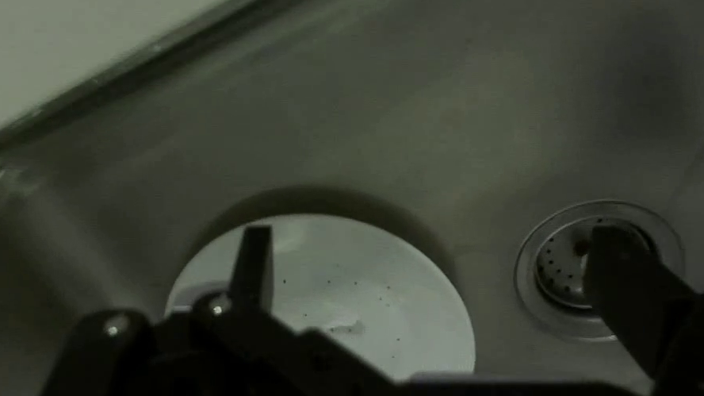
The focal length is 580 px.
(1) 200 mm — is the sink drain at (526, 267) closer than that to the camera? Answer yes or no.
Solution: No.
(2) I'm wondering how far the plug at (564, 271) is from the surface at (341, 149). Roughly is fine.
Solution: Approximately 187 mm.
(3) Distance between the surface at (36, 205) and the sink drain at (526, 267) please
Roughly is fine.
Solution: Around 353 mm.
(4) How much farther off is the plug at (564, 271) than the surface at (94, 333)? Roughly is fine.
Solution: Just about 331 mm.
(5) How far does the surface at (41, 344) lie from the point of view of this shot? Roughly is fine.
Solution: I'd say 394 mm.
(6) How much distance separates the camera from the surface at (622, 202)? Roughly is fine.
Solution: It's 404 mm away.
